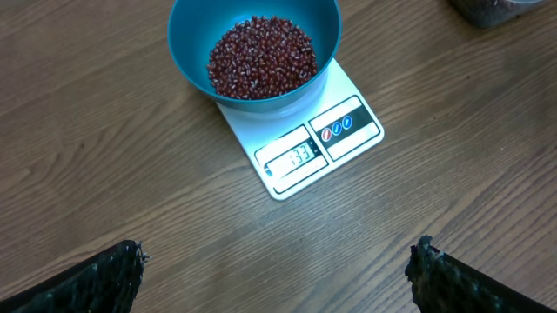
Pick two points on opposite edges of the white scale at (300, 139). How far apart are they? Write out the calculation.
Real size ≈ 15.2 cm
Edges: (247, 154), (357, 89)
Size in pixels = sqrt((357 - 247)^2 + (154 - 89)^2) = 128 px
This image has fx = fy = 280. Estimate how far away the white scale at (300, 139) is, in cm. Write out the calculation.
Distance = focal length * real size / size in pixels = 280 * 15.2 / 128 = 33.2 cm
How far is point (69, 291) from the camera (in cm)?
6.5
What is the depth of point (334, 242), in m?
0.313
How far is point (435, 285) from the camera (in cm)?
8.4
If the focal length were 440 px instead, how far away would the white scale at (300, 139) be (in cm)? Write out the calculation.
Distance = focal length * real size / size in pixels = 440 * 15.2 / 128 = 52.2 cm
